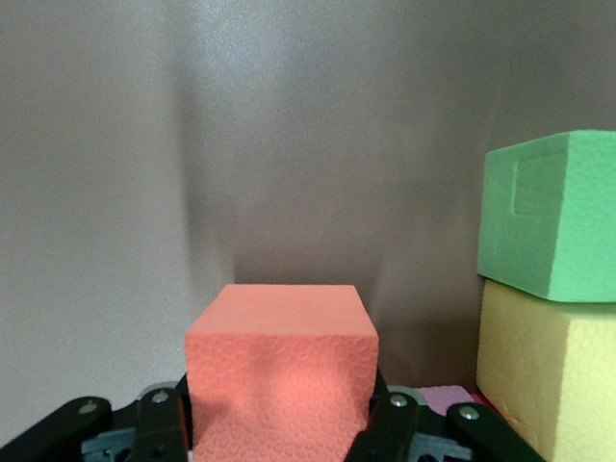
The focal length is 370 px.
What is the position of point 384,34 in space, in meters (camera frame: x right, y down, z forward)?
(0.034, -0.093, 0.172)

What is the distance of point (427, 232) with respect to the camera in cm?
18.4

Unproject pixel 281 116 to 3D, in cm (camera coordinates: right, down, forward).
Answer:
(-1.4, -5.5, 17.4)

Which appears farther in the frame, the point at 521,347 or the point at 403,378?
the point at 403,378

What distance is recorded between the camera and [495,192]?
0.563ft

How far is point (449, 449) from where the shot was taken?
3.98 inches

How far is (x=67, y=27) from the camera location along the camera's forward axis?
0.16 meters

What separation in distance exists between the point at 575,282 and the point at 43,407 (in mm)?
244

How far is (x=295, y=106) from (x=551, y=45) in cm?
12.5

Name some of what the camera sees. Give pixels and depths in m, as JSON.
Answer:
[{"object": "green foam cube", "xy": [552, 217], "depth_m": 0.131}, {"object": "orange-red cube", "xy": [280, 375], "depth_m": 0.115}, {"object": "yellow foam cube", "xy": [549, 370], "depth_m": 0.138}]

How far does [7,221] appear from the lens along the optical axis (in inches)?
6.83

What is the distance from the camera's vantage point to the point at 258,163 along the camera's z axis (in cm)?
17.6

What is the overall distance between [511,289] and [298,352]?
4.17 inches

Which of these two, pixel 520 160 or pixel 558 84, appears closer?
pixel 520 160

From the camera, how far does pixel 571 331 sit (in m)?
0.13

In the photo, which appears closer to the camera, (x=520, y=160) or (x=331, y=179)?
(x=520, y=160)

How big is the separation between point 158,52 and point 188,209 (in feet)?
0.24

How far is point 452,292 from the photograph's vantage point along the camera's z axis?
7.41 inches
